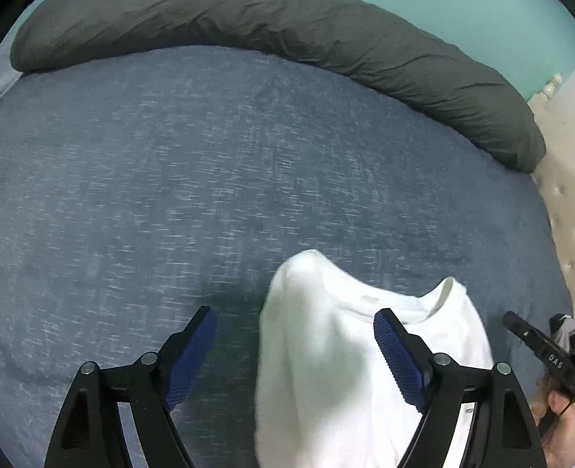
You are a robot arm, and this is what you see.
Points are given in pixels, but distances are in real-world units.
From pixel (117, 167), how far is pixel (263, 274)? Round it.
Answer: approximately 7 in
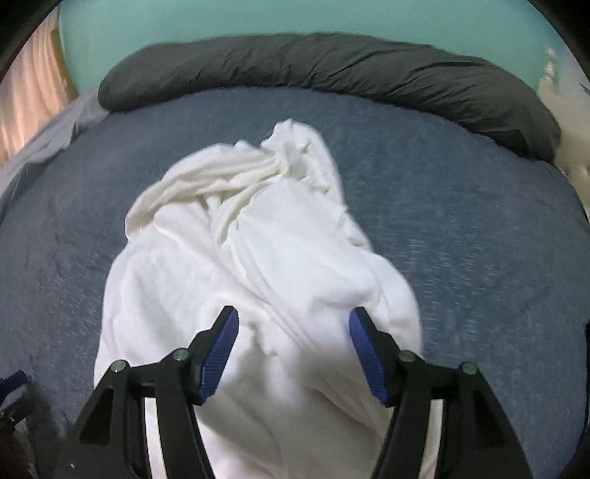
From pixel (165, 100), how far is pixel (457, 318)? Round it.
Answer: approximately 37 in
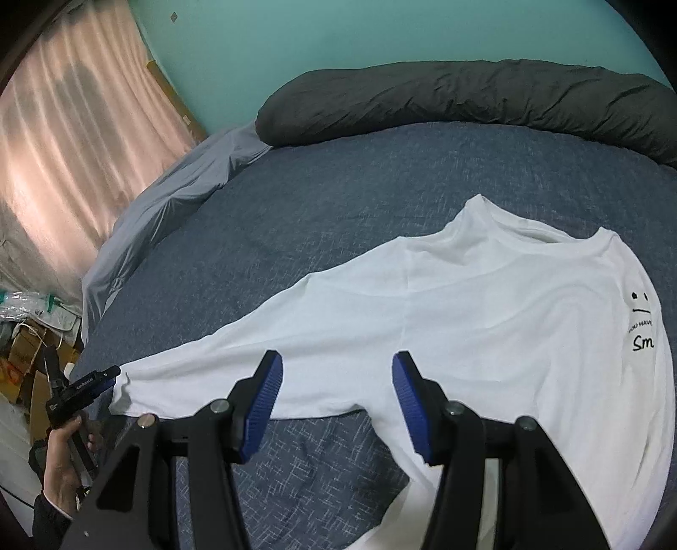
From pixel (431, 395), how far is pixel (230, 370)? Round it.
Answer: approximately 11 in
